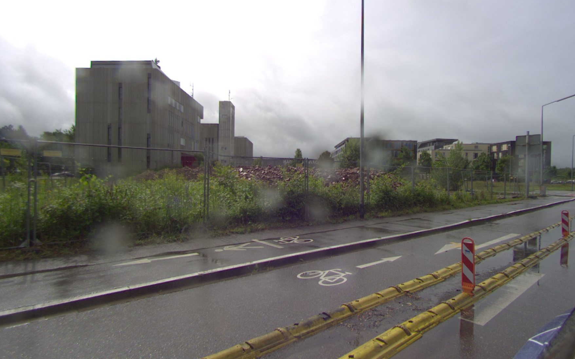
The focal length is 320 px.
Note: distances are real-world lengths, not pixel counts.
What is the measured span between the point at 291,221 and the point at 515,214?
480 inches

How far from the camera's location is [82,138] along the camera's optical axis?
6930 centimetres

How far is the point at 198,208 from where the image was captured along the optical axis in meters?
8.18

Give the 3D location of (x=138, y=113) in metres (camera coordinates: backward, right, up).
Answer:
(-69.20, -32.11, 13.69)

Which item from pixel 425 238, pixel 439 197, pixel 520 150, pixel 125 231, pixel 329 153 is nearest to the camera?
pixel 125 231

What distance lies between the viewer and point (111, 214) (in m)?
6.67

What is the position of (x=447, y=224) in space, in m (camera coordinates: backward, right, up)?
(-10.97, 5.33, -1.44)

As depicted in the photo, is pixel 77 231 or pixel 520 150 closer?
pixel 77 231

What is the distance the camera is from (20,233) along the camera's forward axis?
5.66 m

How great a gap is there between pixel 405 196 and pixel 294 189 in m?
6.79

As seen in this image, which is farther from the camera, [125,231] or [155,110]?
[155,110]

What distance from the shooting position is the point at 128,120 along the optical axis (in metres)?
69.2

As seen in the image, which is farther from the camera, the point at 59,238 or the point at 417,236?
the point at 417,236

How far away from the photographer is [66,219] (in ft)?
20.0

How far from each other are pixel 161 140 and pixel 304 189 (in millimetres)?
69371

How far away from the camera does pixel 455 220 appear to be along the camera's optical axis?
11.7 meters

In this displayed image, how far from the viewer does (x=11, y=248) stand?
5.55 meters

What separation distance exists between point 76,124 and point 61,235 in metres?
76.7

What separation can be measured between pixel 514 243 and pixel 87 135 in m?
79.0

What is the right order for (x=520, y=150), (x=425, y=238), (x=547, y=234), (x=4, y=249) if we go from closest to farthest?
(x=4, y=249)
(x=425, y=238)
(x=547, y=234)
(x=520, y=150)

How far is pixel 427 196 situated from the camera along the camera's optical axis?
1551 centimetres

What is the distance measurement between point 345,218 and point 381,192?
10.4 feet

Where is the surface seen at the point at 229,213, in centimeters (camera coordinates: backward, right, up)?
(-872, -158, -89)
